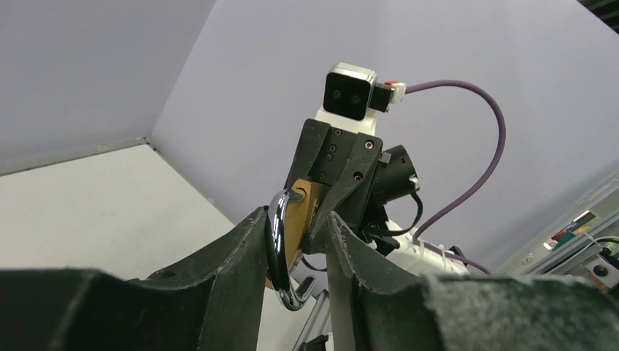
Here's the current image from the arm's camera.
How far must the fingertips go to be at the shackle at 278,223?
0.010 metres.
